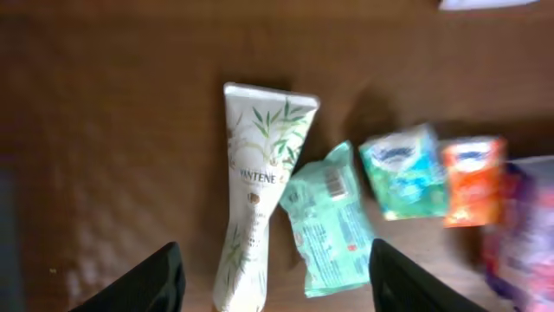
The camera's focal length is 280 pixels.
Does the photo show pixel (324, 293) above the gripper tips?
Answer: No.
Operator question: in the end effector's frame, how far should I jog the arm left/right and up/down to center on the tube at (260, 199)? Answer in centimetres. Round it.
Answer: Left by 1 centimetre; down by 5 centimetres.
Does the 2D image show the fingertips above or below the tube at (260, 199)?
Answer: In the 2D image, the fingertips are below the tube at (260, 199).
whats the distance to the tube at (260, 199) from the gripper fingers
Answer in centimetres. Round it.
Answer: 12 centimetres.
